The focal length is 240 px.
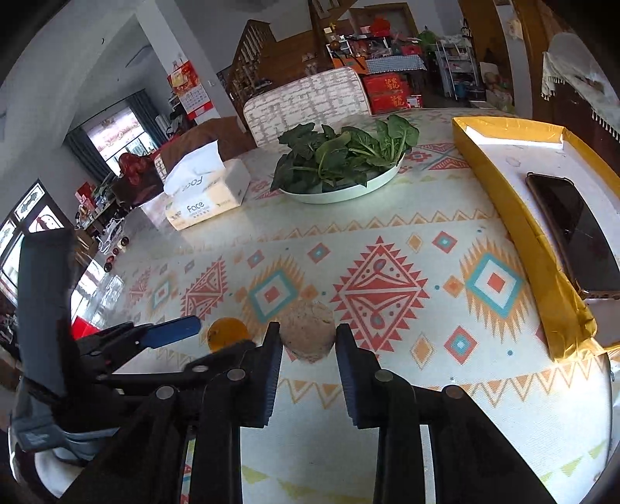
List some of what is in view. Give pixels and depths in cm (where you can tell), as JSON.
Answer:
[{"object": "phone", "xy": [577, 233]}, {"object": "beige lumpy fruit", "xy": [307, 330], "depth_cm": 11.0}]

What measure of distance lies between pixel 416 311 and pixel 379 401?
0.322ft

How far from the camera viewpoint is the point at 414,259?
17.8 cm

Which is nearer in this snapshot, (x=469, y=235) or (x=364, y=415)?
(x=364, y=415)

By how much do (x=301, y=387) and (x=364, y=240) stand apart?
0.136 m

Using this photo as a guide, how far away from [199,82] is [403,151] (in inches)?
104.48

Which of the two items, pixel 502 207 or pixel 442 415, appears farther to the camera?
pixel 502 207

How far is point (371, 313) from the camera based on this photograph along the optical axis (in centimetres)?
16.4

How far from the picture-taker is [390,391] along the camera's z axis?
0.225 ft

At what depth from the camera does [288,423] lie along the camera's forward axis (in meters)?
0.132

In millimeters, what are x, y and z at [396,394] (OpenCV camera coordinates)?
(30, 42, 67)

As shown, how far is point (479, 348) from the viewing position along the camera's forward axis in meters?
0.115

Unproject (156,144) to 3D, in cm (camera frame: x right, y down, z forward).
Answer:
(-429.8, -352.9, 514.5)

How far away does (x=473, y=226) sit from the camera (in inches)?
6.79

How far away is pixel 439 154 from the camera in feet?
0.859

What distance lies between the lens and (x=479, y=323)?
12.4 centimetres

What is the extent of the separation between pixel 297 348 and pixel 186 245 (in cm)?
30.6

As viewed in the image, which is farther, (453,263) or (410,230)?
(410,230)
